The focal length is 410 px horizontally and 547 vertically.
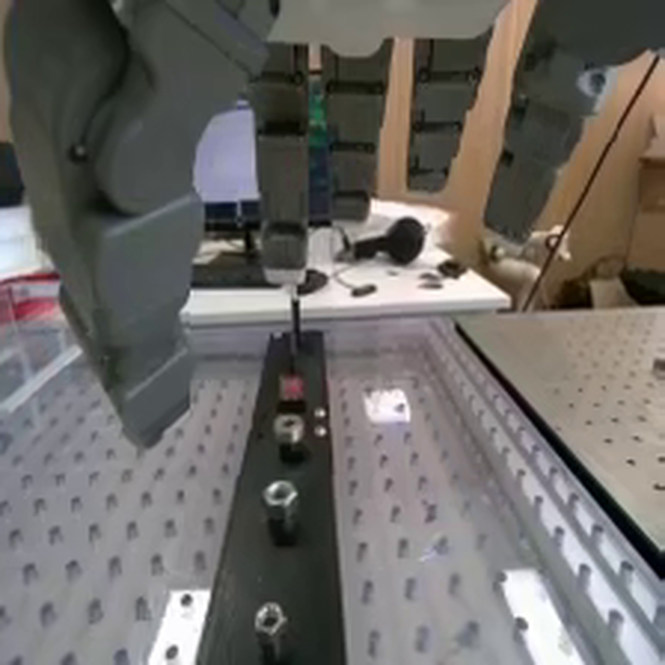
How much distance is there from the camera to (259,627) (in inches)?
7.18

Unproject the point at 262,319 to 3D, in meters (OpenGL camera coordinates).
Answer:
(-0.158, 0.020, -0.868)

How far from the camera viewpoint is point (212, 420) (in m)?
0.375

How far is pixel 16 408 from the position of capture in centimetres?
40.0

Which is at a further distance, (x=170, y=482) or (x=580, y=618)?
(x=170, y=482)

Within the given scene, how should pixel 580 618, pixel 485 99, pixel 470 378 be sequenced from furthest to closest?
pixel 485 99 > pixel 470 378 > pixel 580 618

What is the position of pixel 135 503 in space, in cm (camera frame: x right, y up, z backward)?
(-14.3, -9.2, -28.7)

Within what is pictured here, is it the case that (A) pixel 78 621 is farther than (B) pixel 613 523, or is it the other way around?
(B) pixel 613 523

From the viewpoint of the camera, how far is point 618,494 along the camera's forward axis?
0.284m

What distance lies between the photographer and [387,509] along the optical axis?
277mm

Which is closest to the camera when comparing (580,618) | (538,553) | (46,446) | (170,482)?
(580,618)

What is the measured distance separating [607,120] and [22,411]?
342.8 centimetres

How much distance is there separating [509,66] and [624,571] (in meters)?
2.902

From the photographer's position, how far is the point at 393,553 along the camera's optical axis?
0.246 metres

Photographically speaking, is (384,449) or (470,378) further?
(470,378)

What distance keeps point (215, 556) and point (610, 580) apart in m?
0.229

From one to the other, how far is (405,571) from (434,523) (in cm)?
4.0

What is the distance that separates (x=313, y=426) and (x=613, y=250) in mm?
3409

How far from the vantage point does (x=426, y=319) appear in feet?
1.940

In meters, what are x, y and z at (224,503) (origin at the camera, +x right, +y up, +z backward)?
(-0.079, -0.091, -0.285)

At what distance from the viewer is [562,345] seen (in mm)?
503

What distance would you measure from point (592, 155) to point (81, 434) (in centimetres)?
333.9

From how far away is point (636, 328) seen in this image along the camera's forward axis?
55.1 centimetres
